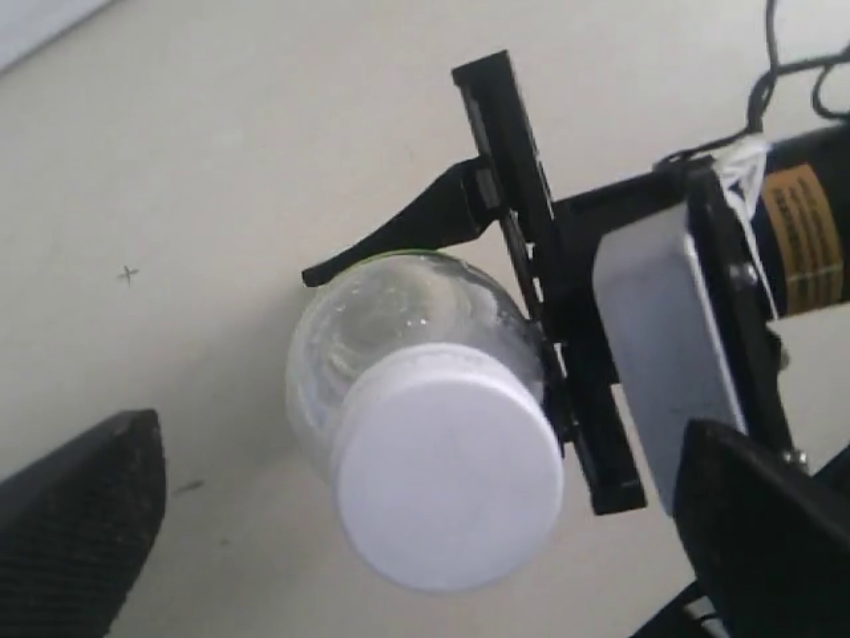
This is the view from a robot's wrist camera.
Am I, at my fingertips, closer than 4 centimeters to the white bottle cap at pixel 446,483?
Yes
